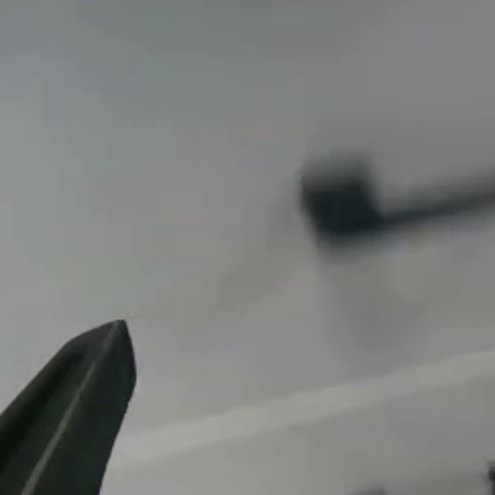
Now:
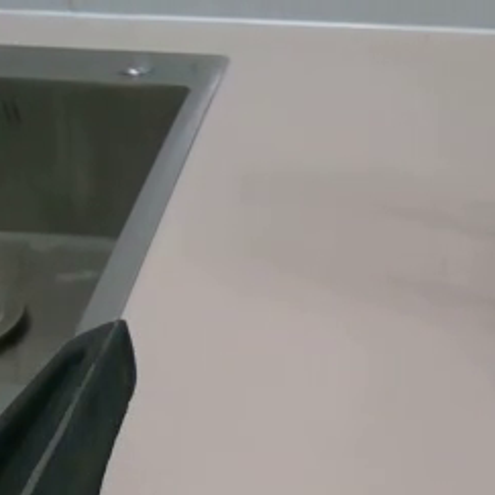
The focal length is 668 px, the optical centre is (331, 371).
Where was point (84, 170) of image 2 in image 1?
out of view
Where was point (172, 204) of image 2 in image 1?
out of view
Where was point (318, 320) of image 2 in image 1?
out of view
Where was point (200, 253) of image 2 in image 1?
out of view
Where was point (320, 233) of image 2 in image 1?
out of view
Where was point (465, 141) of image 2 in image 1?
out of view
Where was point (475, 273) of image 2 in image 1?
out of view
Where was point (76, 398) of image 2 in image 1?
on the gripper
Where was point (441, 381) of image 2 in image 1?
out of view
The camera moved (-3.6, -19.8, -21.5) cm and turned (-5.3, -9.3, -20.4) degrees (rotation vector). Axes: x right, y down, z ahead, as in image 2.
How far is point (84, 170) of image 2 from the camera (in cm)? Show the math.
Match in image 1: out of view, so can't triangulate
Depth by eye ≈ 69.7 cm
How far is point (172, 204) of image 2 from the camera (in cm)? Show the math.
Match in image 1: out of view, so can't triangulate
Depth by eye ≈ 50.4 cm
